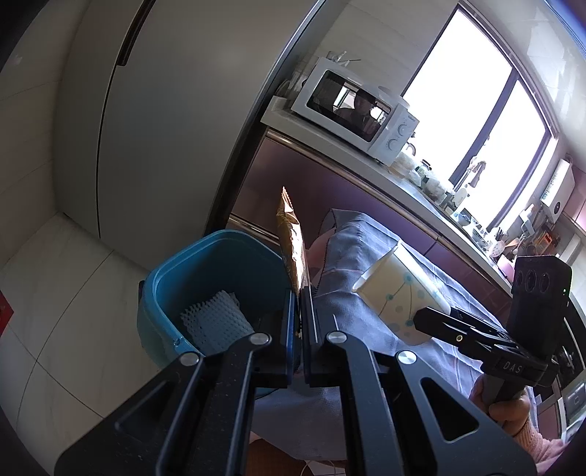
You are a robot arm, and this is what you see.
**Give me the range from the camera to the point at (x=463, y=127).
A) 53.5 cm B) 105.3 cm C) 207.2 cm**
B) 105.3 cm

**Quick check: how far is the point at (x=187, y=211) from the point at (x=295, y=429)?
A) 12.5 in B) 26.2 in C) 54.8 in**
B) 26.2 in

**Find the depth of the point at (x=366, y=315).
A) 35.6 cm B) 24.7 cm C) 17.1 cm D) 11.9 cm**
B) 24.7 cm

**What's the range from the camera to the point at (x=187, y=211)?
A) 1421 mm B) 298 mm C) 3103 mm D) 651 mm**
D) 651 mm

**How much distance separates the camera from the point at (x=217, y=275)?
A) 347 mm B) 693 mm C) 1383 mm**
A) 347 mm

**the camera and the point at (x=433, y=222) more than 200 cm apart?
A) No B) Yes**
A) No

